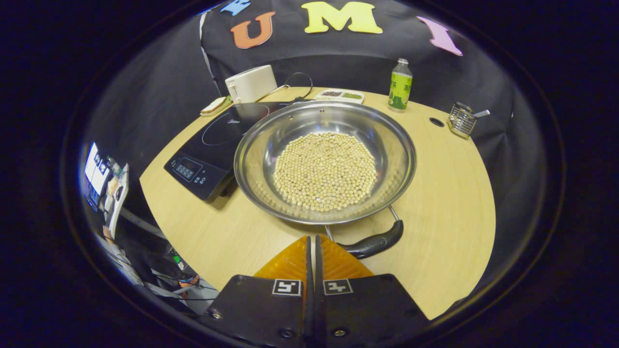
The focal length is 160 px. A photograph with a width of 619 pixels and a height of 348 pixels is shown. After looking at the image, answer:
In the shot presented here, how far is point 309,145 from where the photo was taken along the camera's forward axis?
0.291 metres

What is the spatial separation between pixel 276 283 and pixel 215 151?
0.323 meters

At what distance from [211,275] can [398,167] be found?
0.356m

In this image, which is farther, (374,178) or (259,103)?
(259,103)

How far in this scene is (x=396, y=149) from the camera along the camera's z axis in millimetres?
216

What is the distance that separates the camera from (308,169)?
0.262 m

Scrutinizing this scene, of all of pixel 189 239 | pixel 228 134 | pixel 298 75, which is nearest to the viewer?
pixel 189 239

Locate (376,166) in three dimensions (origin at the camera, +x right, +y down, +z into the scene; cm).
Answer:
(11.0, -2.1, 24.3)

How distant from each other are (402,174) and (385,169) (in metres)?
0.045

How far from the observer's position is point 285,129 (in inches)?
11.44

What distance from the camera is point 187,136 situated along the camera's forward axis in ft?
1.595

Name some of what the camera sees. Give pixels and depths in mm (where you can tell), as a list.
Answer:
- induction cooktop (217, 140): 316 mm
- black handle (375, 244): 133 mm
- table (450, 217)

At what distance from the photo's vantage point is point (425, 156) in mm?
271

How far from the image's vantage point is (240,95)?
497 millimetres

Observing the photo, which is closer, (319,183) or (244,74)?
(319,183)

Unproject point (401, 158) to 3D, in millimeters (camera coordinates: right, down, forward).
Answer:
(135, -33, 202)

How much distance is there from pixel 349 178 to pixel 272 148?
15.4 centimetres

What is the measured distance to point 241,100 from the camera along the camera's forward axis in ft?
1.706
